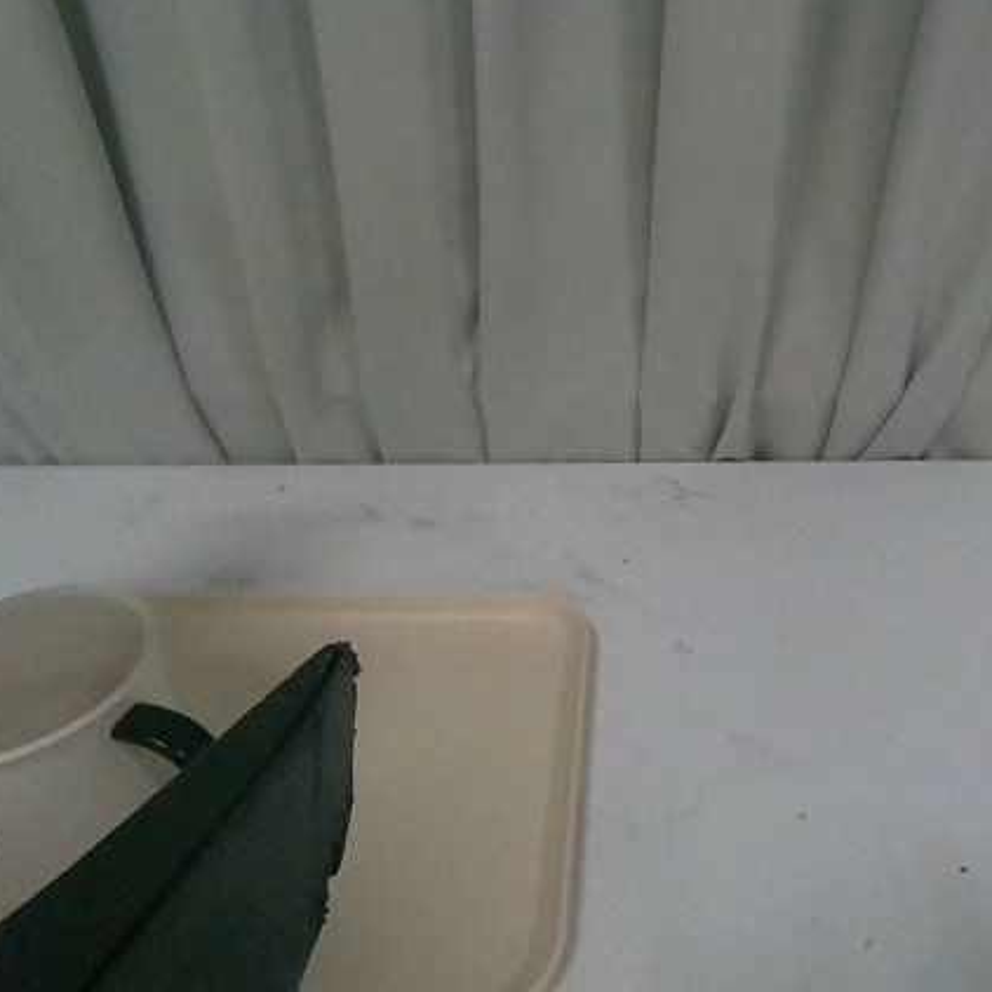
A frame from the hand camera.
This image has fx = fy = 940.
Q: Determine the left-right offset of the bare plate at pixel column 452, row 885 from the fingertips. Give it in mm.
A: Should be 74mm left.
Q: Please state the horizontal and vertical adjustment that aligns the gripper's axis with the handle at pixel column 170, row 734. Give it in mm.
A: Go 170mm left and 187mm down.
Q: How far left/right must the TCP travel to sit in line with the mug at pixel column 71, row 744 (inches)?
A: It's 7.7in left.
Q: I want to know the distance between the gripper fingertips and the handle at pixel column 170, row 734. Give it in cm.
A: 29.7cm in a straight line.
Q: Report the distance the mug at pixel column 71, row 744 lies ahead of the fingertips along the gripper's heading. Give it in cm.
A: Roughly 14.4cm ahead of the tips.
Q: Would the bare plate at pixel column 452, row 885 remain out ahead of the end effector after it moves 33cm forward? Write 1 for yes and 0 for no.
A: 0
